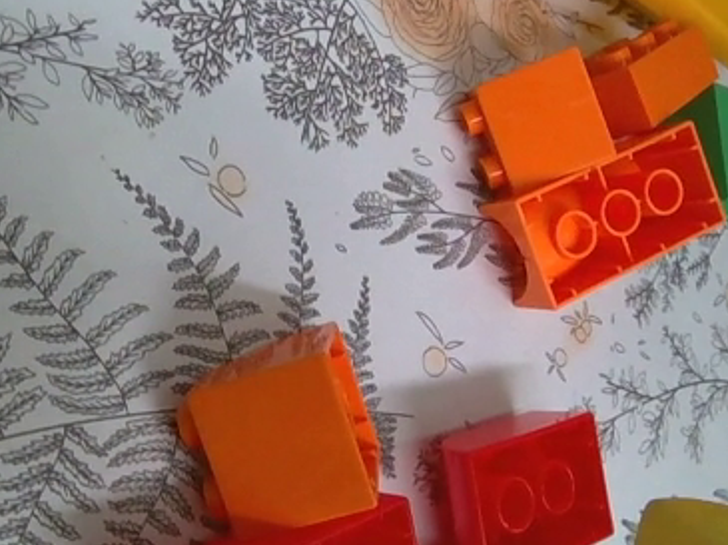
Stitching this image onto the left end of a panorama, would the orange cube at (537, 114) sit nearer the stitch line than the far edge?
[a] no
[b] yes
-> [b] yes
To set a sponge in the opposite half of the image from the orange cube at (537, 114), should the robot put it in the right or left half?
[a] left
[b] right
-> [a] left
Sliding a ruler held flat across the picture from its bottom edge upward, which of the orange block at (280, 422) or the orange cube at (537, 114) does the ruler reach first?
[a] the orange cube
[b] the orange block
-> [b] the orange block
